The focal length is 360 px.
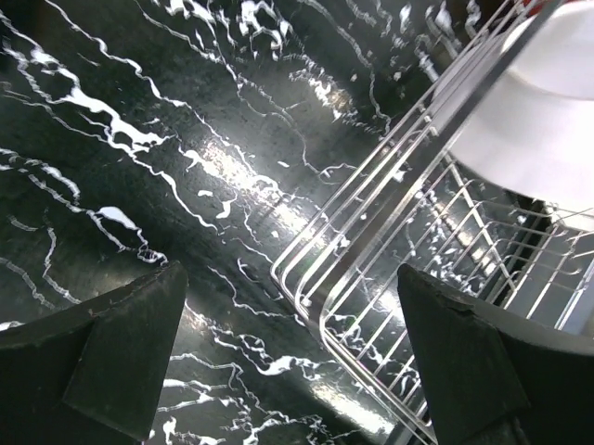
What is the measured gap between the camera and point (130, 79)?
248mm

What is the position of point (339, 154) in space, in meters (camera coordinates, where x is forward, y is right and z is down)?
(0.325, 0.037, -0.064)

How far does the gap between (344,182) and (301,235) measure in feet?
0.211

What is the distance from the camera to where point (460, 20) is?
14.29 inches

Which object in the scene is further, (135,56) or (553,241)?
(553,241)

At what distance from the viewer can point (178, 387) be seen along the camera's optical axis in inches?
11.52

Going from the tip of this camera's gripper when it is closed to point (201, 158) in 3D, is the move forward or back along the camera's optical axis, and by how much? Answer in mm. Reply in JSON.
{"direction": "forward", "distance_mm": 126}

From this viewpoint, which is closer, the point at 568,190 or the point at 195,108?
the point at 568,190

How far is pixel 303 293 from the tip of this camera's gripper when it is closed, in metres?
0.184

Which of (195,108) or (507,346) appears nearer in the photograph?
(507,346)

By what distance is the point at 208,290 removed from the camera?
292 mm

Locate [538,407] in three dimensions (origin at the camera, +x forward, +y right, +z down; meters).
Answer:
(0.066, 0.044, 0.033)

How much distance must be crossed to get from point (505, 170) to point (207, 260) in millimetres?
228

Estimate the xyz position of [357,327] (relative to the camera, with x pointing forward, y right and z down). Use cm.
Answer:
(36.2, 6.0, 10.2)

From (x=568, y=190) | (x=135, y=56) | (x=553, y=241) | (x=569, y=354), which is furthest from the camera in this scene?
(x=553, y=241)

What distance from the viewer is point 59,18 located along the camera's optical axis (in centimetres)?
22.7

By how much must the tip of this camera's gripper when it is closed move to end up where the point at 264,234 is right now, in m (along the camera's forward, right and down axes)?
(0.156, -0.027, -0.012)

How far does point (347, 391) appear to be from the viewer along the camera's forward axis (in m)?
0.367

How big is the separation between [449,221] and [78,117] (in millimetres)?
356

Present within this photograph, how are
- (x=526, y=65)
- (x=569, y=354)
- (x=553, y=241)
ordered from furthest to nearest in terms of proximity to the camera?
(x=553, y=241)
(x=526, y=65)
(x=569, y=354)

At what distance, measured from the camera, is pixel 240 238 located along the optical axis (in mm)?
297

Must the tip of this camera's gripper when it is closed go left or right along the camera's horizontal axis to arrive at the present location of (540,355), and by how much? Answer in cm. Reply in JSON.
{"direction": "right", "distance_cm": 4.6}

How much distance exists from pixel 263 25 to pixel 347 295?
9.64 inches

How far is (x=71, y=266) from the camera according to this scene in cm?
24.8

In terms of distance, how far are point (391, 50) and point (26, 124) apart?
0.296 m

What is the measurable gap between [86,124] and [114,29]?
0.067 metres

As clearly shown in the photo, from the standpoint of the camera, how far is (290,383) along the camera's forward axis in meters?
0.337
